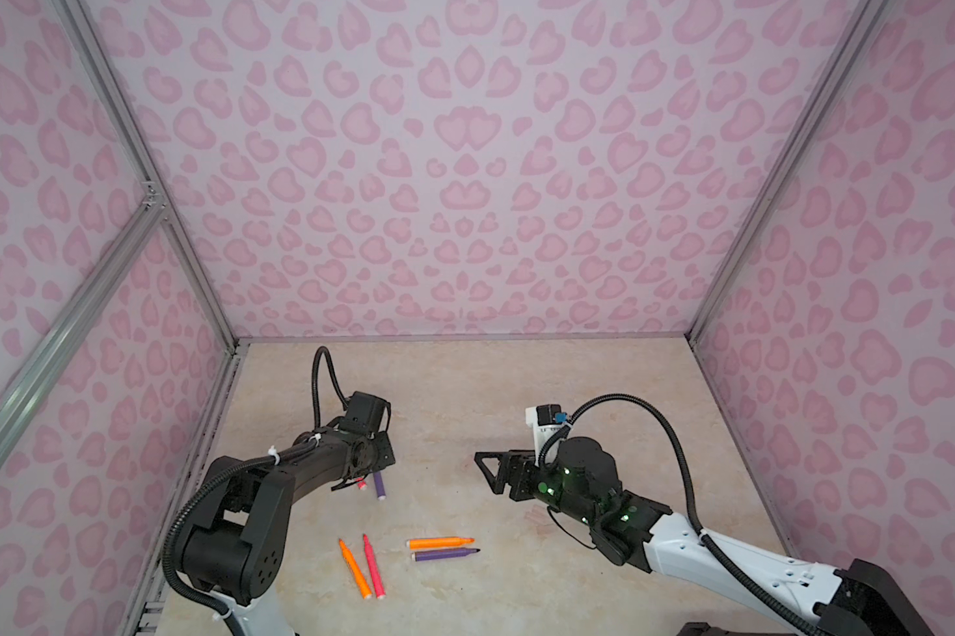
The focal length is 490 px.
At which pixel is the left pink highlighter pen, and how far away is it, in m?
(371, 558), 0.874 m
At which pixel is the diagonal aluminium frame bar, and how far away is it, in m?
(90, 294), 0.752 m
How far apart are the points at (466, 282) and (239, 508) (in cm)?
76.9
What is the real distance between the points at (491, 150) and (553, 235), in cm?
23.6
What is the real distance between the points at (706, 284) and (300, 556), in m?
1.076
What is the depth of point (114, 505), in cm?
84.9
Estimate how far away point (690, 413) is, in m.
1.090
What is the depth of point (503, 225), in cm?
103.7
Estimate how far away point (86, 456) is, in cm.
79.0
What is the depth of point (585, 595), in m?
0.841
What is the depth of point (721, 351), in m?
1.173
